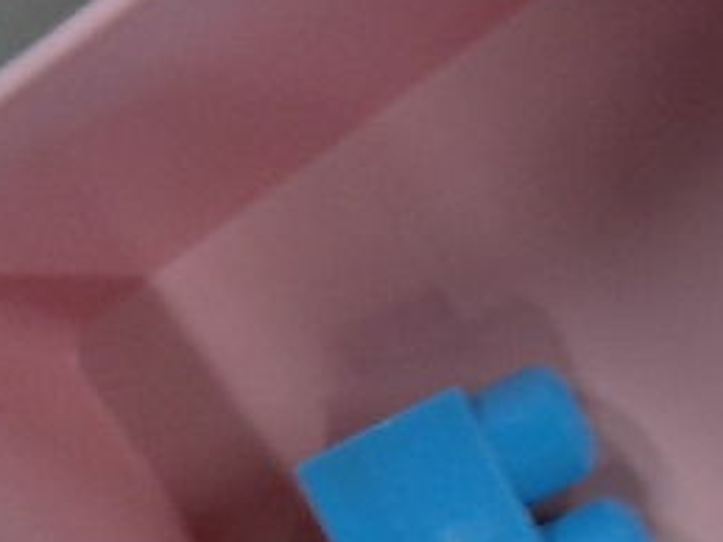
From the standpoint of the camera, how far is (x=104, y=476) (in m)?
0.27

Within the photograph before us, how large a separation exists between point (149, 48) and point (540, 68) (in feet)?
0.36

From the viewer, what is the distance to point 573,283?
0.29 metres

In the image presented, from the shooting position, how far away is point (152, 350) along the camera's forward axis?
29.9cm

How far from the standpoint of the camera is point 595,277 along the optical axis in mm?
289

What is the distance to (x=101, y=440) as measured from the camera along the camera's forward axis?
289 mm

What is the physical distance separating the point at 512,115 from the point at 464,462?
3.30 inches

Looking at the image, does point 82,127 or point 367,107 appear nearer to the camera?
point 82,127

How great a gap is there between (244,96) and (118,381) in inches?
3.18

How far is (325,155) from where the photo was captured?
11.83 inches

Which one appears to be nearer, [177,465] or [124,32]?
[124,32]

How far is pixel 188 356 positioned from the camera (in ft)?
0.98

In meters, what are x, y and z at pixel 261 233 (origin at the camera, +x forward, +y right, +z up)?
(0.300, -0.023, 0.008)

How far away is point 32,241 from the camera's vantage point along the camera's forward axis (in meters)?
0.25

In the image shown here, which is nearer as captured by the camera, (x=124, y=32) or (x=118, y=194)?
(x=124, y=32)

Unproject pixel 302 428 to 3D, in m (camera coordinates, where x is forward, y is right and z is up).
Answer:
(0.292, -0.013, -0.036)

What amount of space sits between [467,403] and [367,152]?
0.225 ft

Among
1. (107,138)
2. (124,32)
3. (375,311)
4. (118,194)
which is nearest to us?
(124,32)

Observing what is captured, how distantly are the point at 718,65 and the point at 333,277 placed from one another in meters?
0.10

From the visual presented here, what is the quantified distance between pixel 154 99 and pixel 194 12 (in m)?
0.02

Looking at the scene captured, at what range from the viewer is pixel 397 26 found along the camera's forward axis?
26.9cm

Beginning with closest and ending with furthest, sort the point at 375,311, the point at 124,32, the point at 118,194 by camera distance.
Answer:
the point at 124,32
the point at 118,194
the point at 375,311

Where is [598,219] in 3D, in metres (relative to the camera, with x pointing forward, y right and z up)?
(0.291, 0.053, 0.012)
